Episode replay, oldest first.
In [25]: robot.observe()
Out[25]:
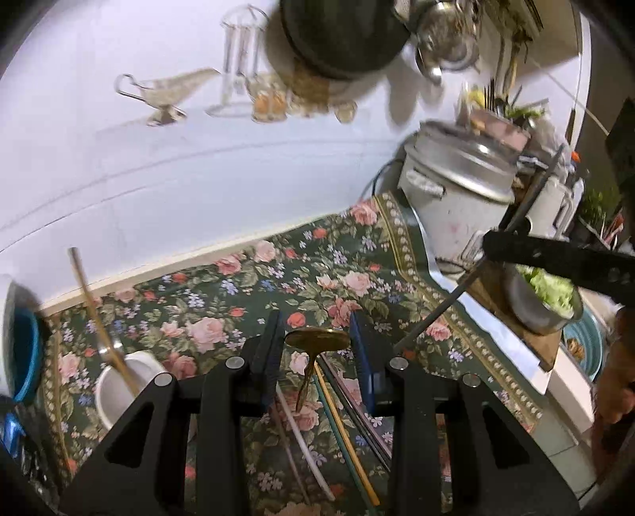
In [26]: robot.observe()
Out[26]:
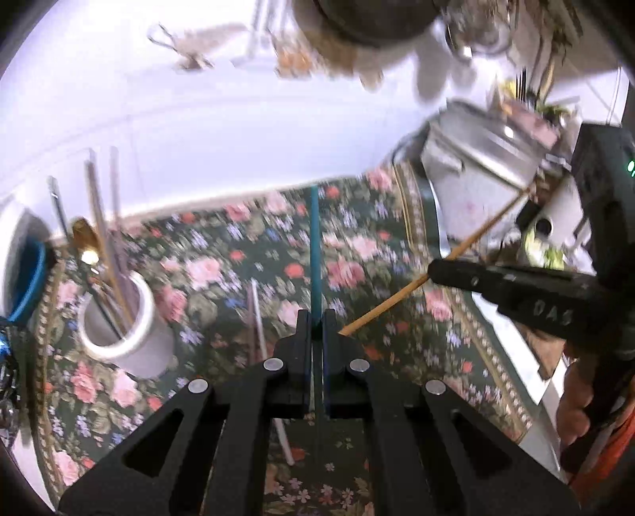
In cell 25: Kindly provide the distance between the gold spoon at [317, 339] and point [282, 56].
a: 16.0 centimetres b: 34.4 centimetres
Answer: b: 34.4 centimetres
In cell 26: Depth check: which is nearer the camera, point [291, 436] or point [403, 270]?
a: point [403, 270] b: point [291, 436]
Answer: b: point [291, 436]
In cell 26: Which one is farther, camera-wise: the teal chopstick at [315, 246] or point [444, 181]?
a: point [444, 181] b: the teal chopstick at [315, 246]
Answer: a: point [444, 181]
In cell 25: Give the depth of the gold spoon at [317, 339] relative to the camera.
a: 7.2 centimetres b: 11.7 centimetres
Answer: b: 11.7 centimetres
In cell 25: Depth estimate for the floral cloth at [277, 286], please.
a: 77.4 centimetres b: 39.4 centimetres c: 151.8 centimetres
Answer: b: 39.4 centimetres
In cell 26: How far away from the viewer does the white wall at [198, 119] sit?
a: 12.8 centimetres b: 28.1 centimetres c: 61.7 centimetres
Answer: b: 28.1 centimetres
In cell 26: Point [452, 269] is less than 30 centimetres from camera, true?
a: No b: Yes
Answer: b: Yes
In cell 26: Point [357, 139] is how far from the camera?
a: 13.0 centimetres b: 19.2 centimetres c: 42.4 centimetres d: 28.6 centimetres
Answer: c: 42.4 centimetres
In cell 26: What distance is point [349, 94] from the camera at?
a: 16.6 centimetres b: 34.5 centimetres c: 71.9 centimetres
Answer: b: 34.5 centimetres
